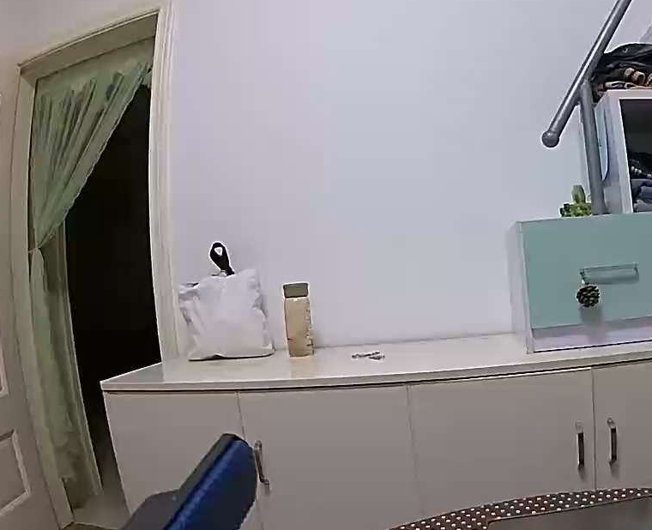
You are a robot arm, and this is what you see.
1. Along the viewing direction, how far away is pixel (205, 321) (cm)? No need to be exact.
149 cm
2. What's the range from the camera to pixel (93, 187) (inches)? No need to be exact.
86 in
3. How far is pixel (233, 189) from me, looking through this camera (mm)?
1620 mm
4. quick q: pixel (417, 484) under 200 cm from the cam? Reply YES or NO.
YES
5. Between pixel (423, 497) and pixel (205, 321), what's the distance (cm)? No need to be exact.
79 cm
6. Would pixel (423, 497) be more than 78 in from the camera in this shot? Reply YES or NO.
NO
